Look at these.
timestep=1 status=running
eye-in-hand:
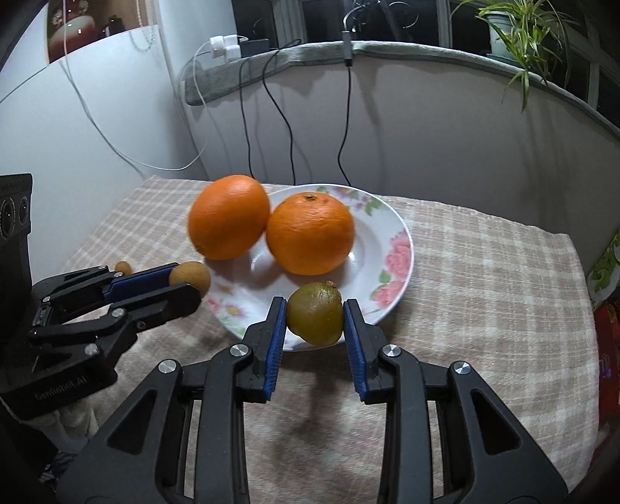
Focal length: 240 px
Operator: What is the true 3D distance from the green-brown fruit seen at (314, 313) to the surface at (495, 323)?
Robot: Around 16.0 cm, point to point.
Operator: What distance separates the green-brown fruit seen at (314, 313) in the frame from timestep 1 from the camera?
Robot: About 11.0 cm.
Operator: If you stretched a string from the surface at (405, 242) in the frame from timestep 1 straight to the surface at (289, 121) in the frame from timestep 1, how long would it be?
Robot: The distance is about 38.0 cm.
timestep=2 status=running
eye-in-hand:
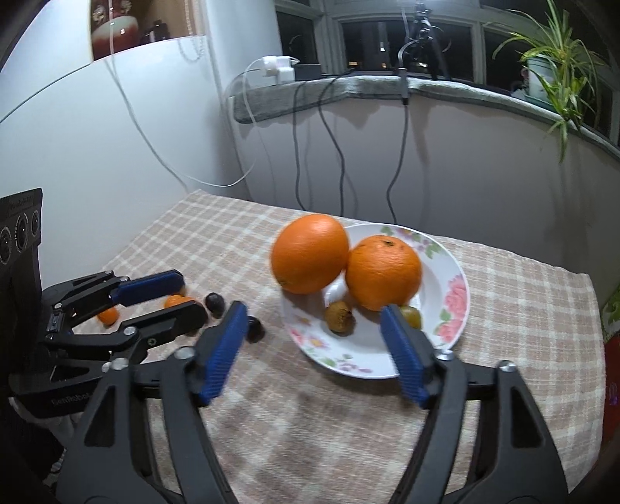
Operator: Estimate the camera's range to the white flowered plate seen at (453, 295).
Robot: Estimated at 19.0 cm.
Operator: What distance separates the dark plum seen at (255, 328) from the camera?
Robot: Approximately 21.4 cm.
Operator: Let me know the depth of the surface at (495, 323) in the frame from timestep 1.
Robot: About 14.8 cm from the camera.
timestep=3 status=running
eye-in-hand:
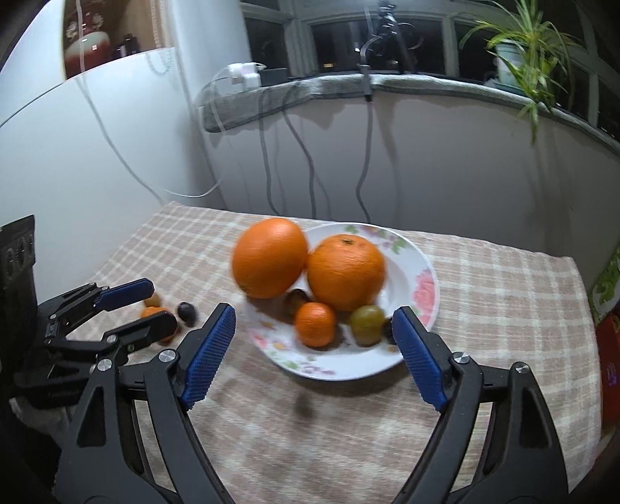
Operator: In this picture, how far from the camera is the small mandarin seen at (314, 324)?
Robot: It's about 17.8 cm away.
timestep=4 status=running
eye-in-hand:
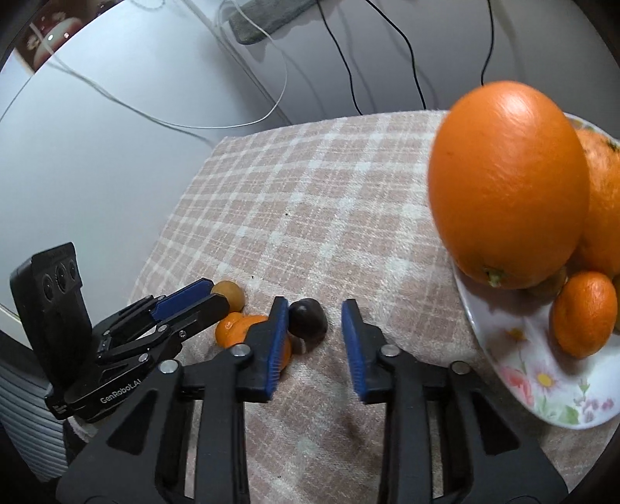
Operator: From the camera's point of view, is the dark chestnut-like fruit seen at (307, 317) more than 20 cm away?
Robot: Nope.
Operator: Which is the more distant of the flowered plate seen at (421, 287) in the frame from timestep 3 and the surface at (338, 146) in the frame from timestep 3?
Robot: It's the surface at (338, 146) in the frame from timestep 3.
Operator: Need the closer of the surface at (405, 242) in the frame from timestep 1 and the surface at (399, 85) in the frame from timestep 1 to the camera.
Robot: The surface at (405, 242) in the frame from timestep 1.
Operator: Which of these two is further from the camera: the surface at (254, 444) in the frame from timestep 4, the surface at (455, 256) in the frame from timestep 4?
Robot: That's the surface at (254, 444) in the frame from timestep 4.
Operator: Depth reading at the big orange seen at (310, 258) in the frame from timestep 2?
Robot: Approximately 18.6 cm.
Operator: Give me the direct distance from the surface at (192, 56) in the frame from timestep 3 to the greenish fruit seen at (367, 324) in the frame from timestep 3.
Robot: Estimated: 71.7 cm.
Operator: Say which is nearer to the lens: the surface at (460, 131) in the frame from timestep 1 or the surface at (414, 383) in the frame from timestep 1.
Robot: Closer: the surface at (414, 383) in the frame from timestep 1
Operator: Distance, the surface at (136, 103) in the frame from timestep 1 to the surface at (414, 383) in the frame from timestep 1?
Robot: Best guess: 65.2 cm.
